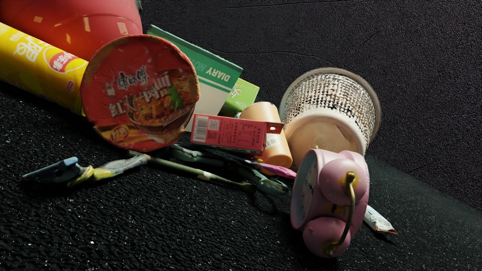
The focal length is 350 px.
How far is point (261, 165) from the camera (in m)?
0.505
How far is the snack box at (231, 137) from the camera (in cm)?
52.4
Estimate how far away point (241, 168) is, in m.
0.475
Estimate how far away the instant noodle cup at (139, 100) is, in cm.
45.2
